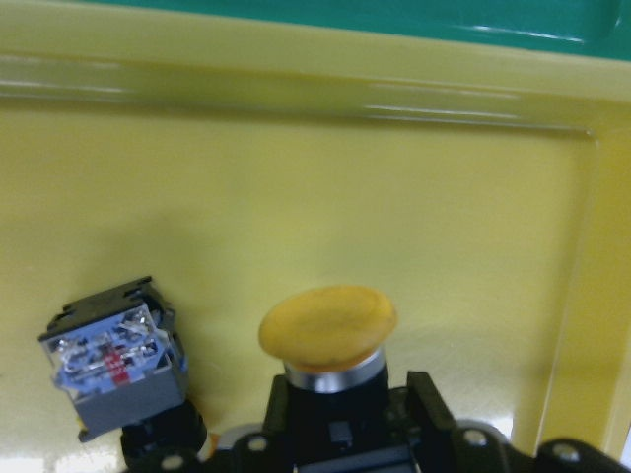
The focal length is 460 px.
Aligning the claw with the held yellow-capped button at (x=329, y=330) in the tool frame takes 0.008m left and 0.029m up.
